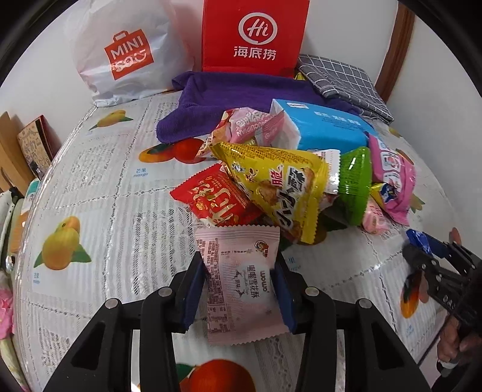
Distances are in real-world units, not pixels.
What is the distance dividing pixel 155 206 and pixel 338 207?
0.604ft

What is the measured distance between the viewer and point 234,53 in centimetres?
29.9

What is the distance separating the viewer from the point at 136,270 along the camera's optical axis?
0.407 feet

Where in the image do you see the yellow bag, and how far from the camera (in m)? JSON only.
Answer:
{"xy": [283, 190], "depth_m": 0.115}

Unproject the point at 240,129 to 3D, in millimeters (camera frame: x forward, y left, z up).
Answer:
(156, -3, 72)

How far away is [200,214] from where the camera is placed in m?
0.141

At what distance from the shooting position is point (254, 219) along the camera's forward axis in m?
0.145

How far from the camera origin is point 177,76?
298mm

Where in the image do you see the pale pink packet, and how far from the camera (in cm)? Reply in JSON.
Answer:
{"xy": [238, 281], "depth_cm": 10.3}

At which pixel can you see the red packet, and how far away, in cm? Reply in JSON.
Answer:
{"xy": [215, 200], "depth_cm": 14.4}

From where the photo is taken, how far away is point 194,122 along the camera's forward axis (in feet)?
0.700

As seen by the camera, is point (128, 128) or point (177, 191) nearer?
point (177, 191)

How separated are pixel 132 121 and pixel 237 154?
0.799 feet

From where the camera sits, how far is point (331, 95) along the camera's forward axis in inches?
12.42

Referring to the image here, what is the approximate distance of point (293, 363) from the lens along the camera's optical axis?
9.5 centimetres

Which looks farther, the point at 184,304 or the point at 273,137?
the point at 273,137

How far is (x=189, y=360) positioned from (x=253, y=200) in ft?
0.410

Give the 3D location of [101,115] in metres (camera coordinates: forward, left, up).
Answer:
(0.263, 0.278, 0.191)

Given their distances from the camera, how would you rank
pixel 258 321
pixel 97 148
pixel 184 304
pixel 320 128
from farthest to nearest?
pixel 97 148 > pixel 320 128 > pixel 258 321 > pixel 184 304

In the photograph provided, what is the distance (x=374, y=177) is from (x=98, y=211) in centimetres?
29.6
